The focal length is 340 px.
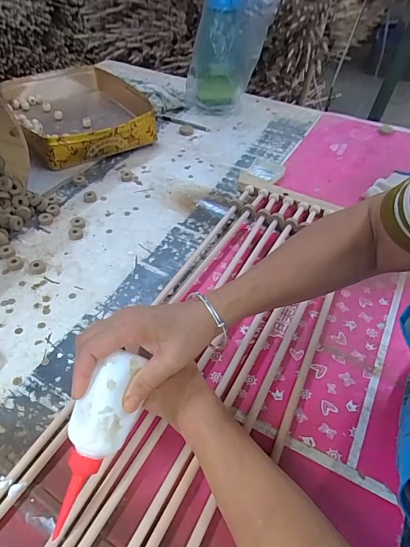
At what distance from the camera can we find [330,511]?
1.077ft

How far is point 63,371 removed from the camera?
0.418 metres

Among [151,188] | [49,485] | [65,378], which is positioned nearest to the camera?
[49,485]

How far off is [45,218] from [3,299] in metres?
0.192

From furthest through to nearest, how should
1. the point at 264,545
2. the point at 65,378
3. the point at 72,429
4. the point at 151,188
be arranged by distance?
1. the point at 151,188
2. the point at 65,378
3. the point at 72,429
4. the point at 264,545

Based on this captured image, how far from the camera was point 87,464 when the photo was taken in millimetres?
289

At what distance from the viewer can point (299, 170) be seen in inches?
31.48

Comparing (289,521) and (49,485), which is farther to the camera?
(49,485)

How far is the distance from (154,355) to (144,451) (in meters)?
0.126

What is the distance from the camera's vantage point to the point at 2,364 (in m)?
0.417

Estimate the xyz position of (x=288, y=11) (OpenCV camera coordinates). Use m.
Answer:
(0.254, -0.809, 1.267)

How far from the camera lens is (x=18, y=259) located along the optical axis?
55.1 cm

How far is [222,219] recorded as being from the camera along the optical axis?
65.3 cm

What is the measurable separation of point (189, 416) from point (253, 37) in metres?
0.831

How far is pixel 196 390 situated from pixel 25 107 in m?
0.926

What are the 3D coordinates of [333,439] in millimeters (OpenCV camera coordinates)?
(147, 193, 382)

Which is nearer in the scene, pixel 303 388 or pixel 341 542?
pixel 341 542

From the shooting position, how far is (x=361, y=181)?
782 mm

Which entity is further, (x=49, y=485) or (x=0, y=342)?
(x=0, y=342)

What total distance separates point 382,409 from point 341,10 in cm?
208.9

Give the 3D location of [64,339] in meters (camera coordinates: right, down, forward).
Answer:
(-0.196, 0.094, 0.455)

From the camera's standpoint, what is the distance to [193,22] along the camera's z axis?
1.476 metres

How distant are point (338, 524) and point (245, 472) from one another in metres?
0.126
